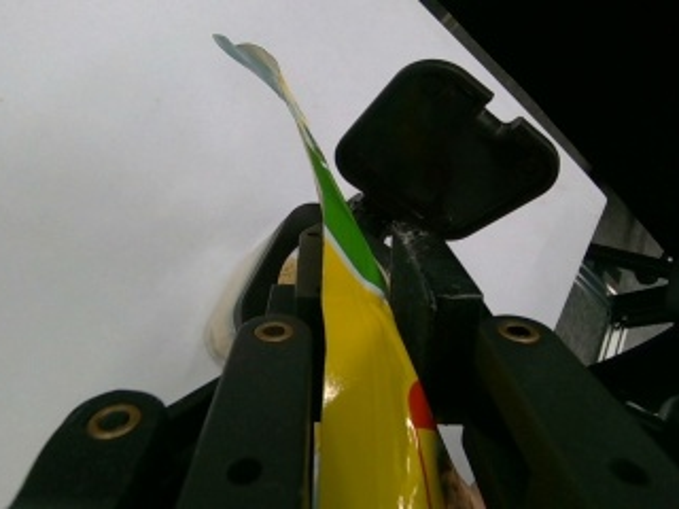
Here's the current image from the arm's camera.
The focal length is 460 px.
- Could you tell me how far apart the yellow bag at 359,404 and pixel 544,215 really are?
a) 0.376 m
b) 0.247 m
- a) 0.376 m
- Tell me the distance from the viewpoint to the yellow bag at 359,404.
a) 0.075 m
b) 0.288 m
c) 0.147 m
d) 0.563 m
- a) 0.075 m
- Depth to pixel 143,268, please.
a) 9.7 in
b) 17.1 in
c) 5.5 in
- a) 9.7 in
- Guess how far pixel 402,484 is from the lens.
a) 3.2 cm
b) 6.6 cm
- b) 6.6 cm
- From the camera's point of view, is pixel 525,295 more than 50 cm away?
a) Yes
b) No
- b) No
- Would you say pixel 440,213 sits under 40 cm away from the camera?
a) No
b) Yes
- b) Yes
